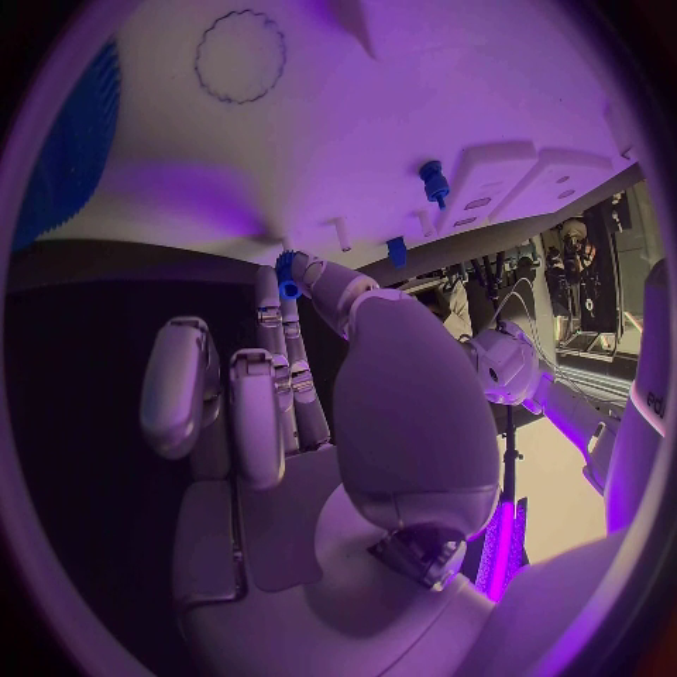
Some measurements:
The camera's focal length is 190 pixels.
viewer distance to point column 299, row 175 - 7.5cm
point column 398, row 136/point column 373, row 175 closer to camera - point column 398, row 136
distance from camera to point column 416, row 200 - 12.0cm
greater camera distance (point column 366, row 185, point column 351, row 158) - point column 366, row 185
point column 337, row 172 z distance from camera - 8.0cm
